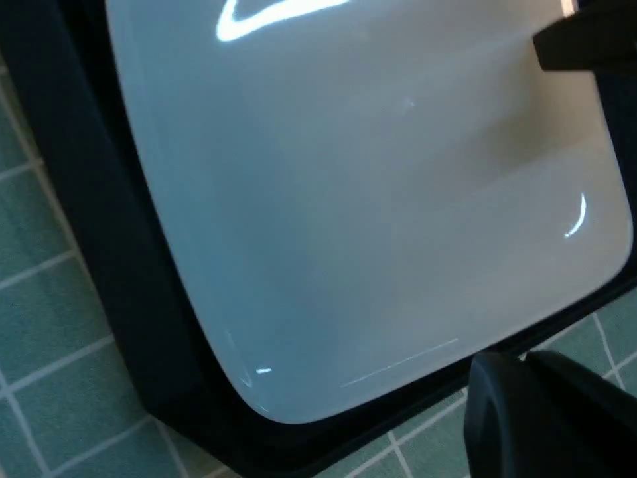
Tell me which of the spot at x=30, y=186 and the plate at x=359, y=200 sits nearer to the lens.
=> The spot at x=30, y=186.
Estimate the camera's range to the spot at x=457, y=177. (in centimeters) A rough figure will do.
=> 31 cm, roughly.
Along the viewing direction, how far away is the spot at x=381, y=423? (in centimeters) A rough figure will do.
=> Its depth is about 29 cm.
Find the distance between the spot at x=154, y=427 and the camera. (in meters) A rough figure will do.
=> The depth is 0.25 m.
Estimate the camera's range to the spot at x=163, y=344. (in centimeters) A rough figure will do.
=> About 24 cm.
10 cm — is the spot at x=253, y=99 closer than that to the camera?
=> No
